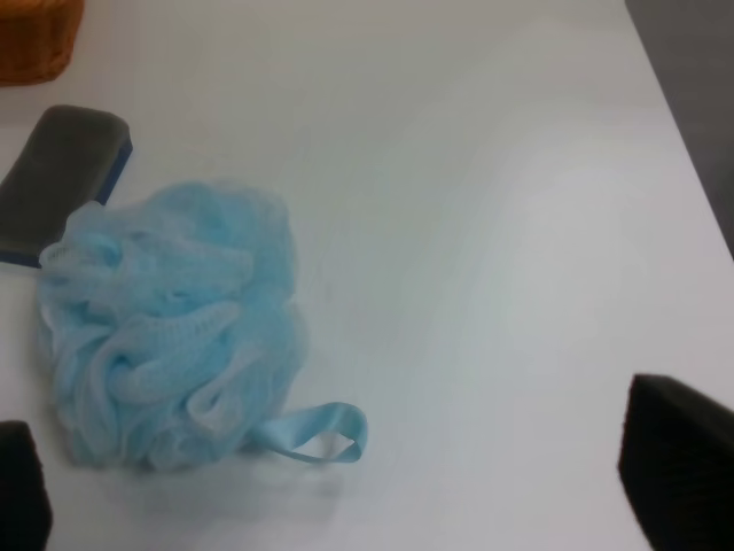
What depth would a depth sensor at the camera report for point (237, 181)?
A. 25.5 cm
B. 41.1 cm

B

